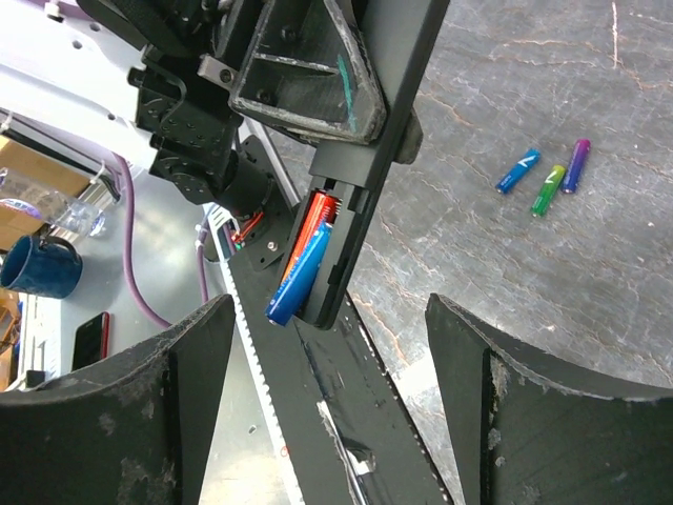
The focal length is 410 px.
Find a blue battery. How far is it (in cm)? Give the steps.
Position in the image: (531, 157)
Edge pixels: (499, 191), (537, 151)
Size in pixels = sqrt((537 - 499)**2 + (191 - 151)**2) = 55 px
True size ~ 4.4 cm
Distance from the camera = focal length * true size / size in pixels = 410 * 4.4 / 55 = 32.8 cm
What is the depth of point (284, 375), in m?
0.40
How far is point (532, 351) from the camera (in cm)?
9.3
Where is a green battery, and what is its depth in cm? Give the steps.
Position in the image: (552, 181)
Edge pixels: (535, 216), (561, 165)
Size in pixels = sqrt((561 - 535)**2 + (216 - 165)**2) = 57 px
True size ~ 4.4 cm
Distance from the camera = focal length * true size / size in pixels = 410 * 4.4 / 57 = 31.6 cm
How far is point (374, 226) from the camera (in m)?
0.40
